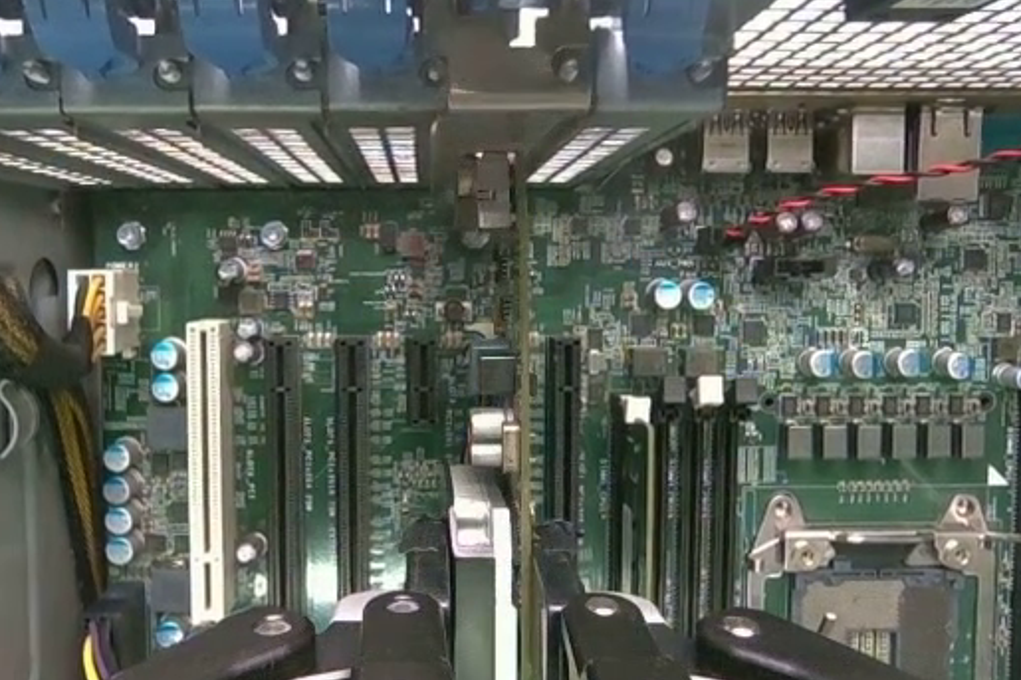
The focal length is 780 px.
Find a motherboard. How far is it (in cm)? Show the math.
Pixel: (780, 377)
Endpoints: (104, 367), (1019, 435)
Span in pixels = sqrt((1019 - 104)**2 + (435 - 367)**2) = 918 px
Actual span ~ 27.7 cm
Distance = focal length * actual span / span in pixels = 780 * 27.7 / 918 = 23.5 cm
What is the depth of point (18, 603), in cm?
19.8
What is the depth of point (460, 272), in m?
0.231
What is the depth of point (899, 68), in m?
0.176
